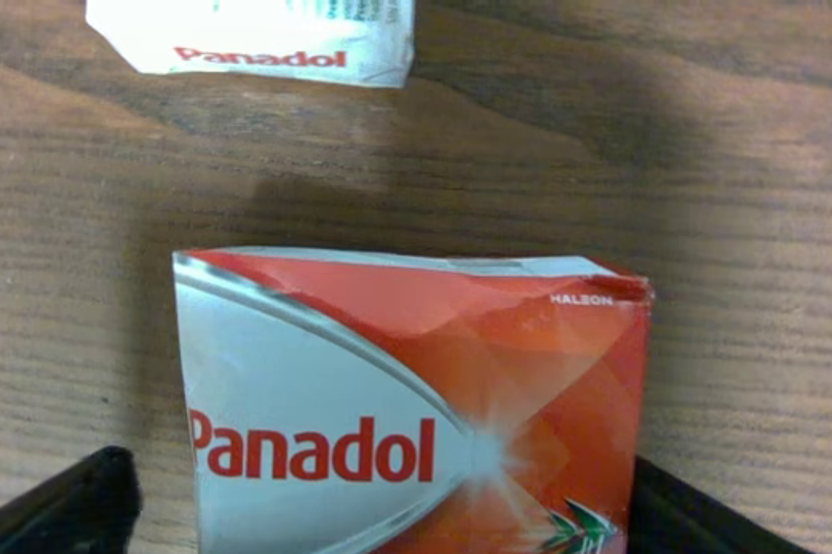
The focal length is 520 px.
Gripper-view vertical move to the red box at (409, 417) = up
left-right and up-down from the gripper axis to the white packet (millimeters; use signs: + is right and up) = -13, 72
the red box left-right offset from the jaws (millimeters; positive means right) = 9
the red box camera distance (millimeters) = 71
